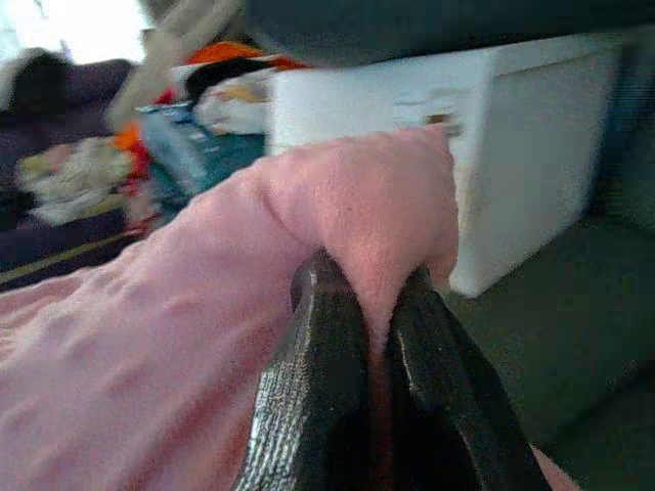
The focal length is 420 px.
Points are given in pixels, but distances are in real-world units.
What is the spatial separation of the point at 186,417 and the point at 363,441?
0.139 feet

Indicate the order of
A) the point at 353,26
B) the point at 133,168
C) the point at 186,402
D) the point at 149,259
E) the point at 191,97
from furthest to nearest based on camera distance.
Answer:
the point at 133,168, the point at 191,97, the point at 353,26, the point at 149,259, the point at 186,402

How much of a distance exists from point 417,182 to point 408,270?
0.028 m

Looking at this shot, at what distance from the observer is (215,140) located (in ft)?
2.593

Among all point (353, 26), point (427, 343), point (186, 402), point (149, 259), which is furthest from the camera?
point (353, 26)

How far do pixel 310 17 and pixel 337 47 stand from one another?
0.060m

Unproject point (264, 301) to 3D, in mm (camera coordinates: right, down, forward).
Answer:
(-16, 15, 106)

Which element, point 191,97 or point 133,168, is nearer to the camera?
point 191,97

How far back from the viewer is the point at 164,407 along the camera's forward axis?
88 mm

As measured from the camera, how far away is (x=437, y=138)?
134mm

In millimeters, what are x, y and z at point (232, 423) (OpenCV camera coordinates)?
(-19, 37, 84)

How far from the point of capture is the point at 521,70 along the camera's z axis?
0.391 meters

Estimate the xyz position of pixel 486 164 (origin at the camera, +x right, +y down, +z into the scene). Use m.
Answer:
(0.154, -0.075, 0.399)

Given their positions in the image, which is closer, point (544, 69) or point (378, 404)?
point (378, 404)

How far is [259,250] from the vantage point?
0.112 m

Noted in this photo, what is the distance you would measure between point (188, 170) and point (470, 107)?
1.792 ft

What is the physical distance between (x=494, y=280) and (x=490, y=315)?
0.152 feet

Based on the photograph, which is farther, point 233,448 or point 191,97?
point 191,97

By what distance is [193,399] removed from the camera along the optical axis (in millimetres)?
88

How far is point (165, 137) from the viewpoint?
90.0 centimetres

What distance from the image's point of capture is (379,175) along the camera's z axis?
94 mm

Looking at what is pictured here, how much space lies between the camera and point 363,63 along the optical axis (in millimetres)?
472
